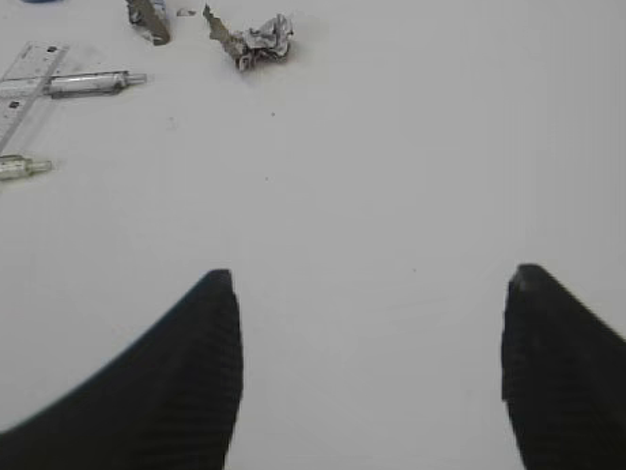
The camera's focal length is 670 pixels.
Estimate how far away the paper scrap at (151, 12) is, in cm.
46.4
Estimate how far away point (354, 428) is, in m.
0.322
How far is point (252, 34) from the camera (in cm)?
46.1
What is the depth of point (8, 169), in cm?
39.9
